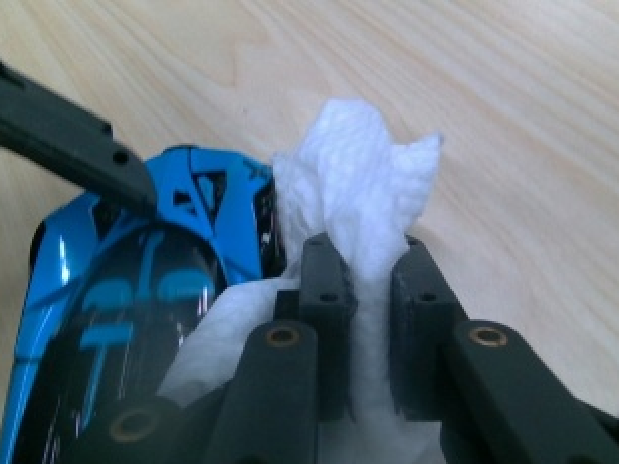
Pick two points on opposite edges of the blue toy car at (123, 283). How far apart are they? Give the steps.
Actual size ≈ 7.7 cm
Endpoints: (8, 395), (252, 159)
Size in the image = √((252 − 8)² + (395 − 159)²) = 339 px
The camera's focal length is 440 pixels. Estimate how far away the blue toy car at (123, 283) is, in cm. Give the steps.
Depth = focal length × actual size ÷ size in the image = 440 × 7.7 ÷ 339 = 10.0 cm
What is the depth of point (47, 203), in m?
0.154
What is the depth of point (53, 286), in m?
0.105
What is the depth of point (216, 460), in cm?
4.4
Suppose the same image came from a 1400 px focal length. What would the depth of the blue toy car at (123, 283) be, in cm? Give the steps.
Depth = focal length × actual size ÷ size in the image = 1400 × 7.7 ÷ 339 = 31.8 cm
